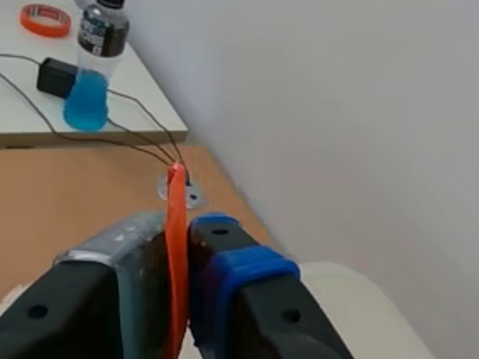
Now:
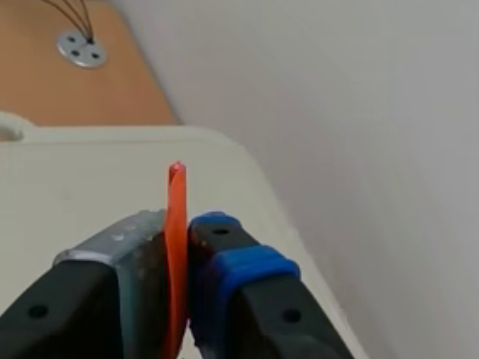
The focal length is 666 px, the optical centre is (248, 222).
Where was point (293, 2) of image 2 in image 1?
[389, 127]
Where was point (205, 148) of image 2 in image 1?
[329, 281]
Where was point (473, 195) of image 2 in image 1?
out of view
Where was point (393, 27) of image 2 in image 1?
out of view
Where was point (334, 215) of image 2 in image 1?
[459, 334]
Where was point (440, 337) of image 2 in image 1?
out of view
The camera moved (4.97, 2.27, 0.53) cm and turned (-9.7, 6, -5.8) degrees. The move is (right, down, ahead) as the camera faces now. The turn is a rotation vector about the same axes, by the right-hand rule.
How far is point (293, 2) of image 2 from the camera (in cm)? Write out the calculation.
Same point in image 1: (389, 127)
Lens distortion: small
With the camera's turn undone = (389, 127) rotated by (9.7, -6, 5.8) degrees = (336, 23)
Disparity in x = 336 − 293 = 43 px
Pixels from centre = 336 − 248 = 88 px
Depth = (focal length × move right − pixels from centre × move ahead) ÷ disparity = (666 × 4.97 − 88 × 0.53) ÷ 43 = (3310.02 − 46.64) ÷ 43 = 3263.38 ÷ 43 = 75.9 cm
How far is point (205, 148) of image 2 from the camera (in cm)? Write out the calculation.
Same point in image 1: (329, 281)
Lens distortion: small
With the camera's turn undone = (329, 281) rotated by (9.7, -6, 5.8) degrees = (258, 172)
Disparity in x = 258 − 205 = 53 px
Pixels from centre = 258 − 248 = 10 px
Depth = (focal length × move right − pixels from centre × move ahead) ÷ disparity = (666 × 4.97 − 10 × 0.53) ÷ 53 = (3310.02 − 5.3) ÷ 53 = 3304.72 ÷ 53 = 62.4 cm
